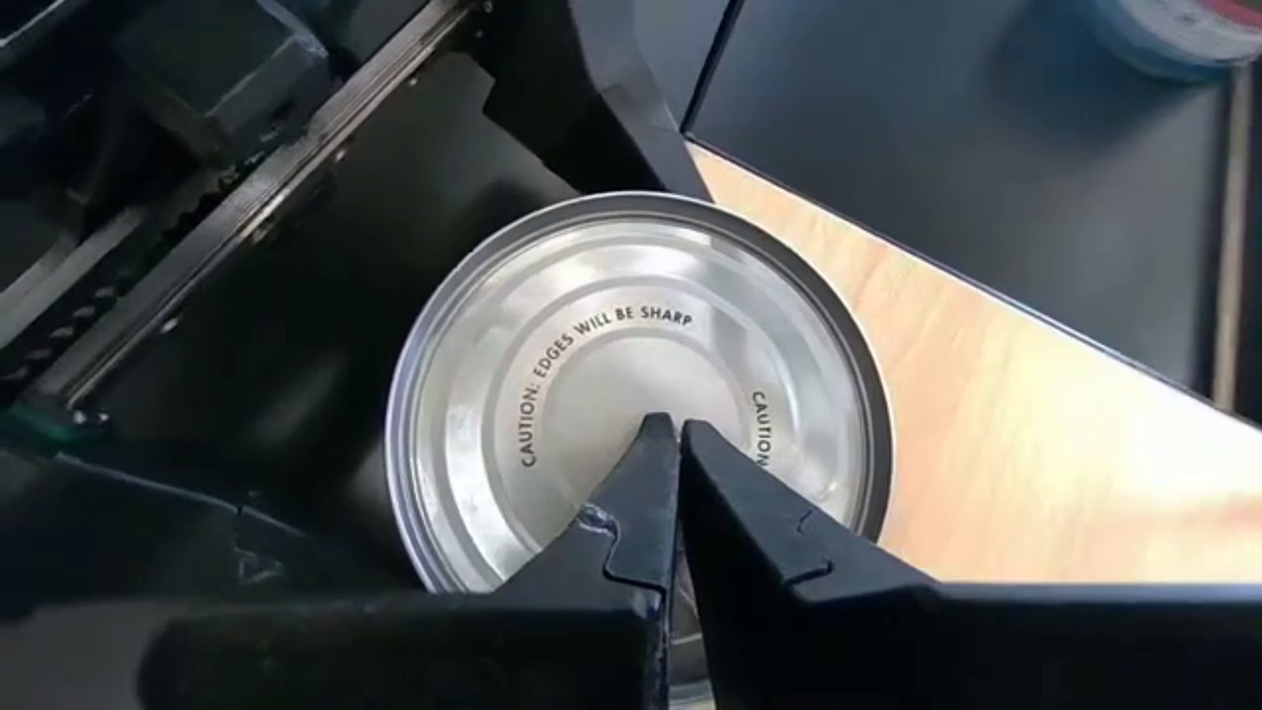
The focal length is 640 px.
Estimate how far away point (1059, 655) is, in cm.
3.5
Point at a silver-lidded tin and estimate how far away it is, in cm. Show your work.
Pixel: (633, 306)
Edges: (389, 414), (866, 348)
Size in pixels = sqrt((866 - 389)**2 + (414 - 348)**2) = 482 px
True size ~ 8.5 cm
Distance from the camera = focal length * true size / size in pixels = 640 * 8.5 / 482 = 11.3 cm
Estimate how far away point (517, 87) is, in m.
0.132
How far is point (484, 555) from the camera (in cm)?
10.7
